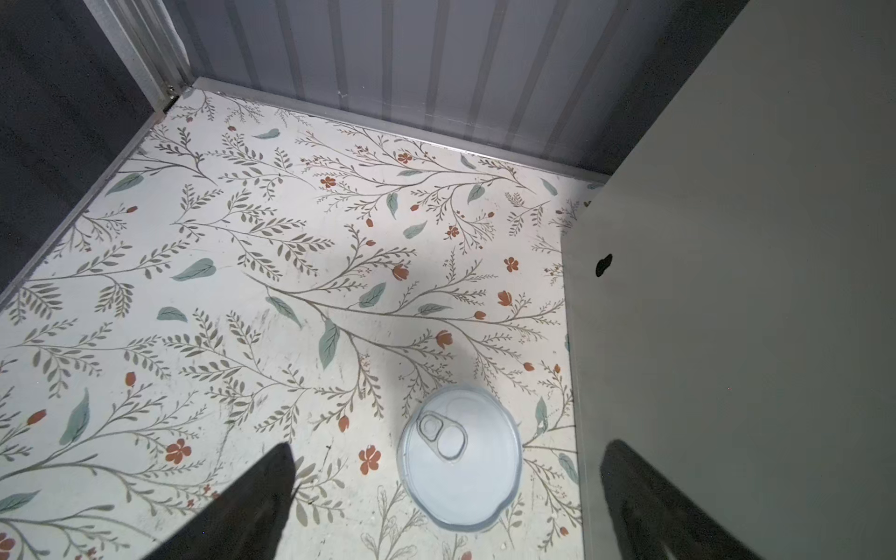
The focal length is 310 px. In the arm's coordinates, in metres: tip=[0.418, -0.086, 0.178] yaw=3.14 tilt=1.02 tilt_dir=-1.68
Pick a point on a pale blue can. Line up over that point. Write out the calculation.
Pale blue can: pixel (461, 465)
Going straight down, the gripper lands at: (415, 473)
Error right in the image ≈ 0.027 m
Error up in the image ≈ 0.003 m
Image right, in the arm's axes = (cos(yaw), sin(yaw)) = (cos(3.14), sin(3.14)) = (-1.000, 0.002)
Image up, in the arm's axes = (-sin(yaw), cos(yaw)) = (-0.002, -1.000)
Move = error right × image right + error up × image up = 0.027 × (-1.000, 0.002) + 0.003 × (-0.002, -1.000) = (-0.027, -0.003) m
New position = tip + move = (0.418, -0.086) + (-0.027, -0.003) = (0.391, -0.089) m
Length of the move = √((-0.027)² + (-0.003)²) = 0.027 m
Lined up already (within 0.02 m)? 0.027 ≥ 0.02, so no
